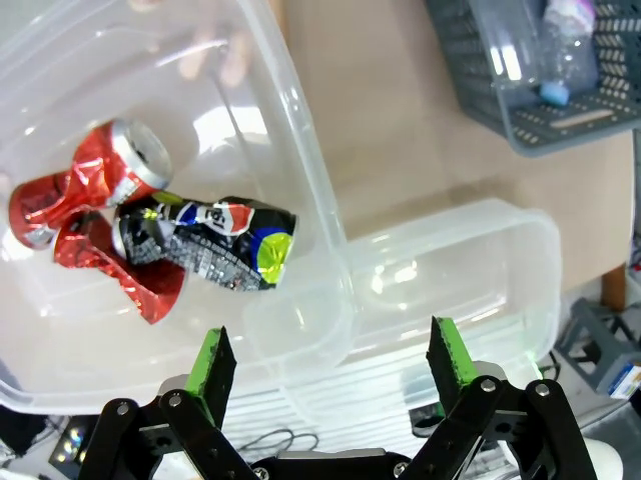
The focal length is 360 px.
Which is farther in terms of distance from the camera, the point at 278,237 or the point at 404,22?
the point at 404,22

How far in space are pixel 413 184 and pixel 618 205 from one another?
12.64 inches

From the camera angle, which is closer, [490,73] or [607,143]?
[490,73]

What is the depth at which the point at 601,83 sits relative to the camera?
31.0 centimetres

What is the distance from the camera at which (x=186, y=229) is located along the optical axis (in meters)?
0.195

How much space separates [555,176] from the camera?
0.376 m

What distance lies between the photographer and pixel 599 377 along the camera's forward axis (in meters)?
1.278

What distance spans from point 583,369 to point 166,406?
2.036m

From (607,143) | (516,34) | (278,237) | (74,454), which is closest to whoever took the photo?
(278,237)

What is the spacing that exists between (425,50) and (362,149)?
0.125 meters

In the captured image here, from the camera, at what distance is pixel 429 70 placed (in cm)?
33.0

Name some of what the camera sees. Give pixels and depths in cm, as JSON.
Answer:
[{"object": "red cans", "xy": [90, 210], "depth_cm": 18.2}, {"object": "dark printed can", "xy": [210, 245], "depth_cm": 19.9}]

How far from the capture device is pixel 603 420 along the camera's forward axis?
1816 millimetres

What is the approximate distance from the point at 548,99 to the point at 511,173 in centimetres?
9.9

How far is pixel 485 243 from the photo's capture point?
416 mm

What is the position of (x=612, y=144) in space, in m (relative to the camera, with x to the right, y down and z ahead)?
(0.381, -0.135, 0.353)

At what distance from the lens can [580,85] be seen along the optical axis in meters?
0.320

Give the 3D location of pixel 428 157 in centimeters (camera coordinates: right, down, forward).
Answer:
(11.5, -9.6, 37.1)
